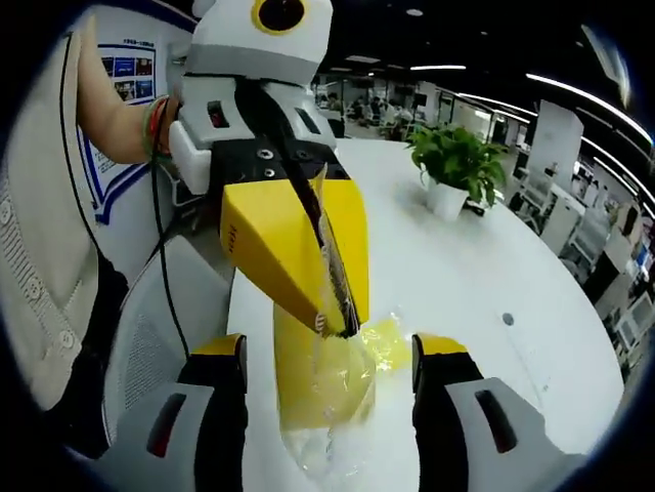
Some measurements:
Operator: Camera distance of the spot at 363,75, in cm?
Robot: 448.1 centimetres
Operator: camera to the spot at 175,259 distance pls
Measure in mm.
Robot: 305 millimetres
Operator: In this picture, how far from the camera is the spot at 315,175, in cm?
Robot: 6.7 centimetres
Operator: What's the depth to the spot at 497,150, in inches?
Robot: 18.8 inches
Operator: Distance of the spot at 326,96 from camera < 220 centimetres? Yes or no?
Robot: no
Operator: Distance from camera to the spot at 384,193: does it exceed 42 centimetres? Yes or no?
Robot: yes
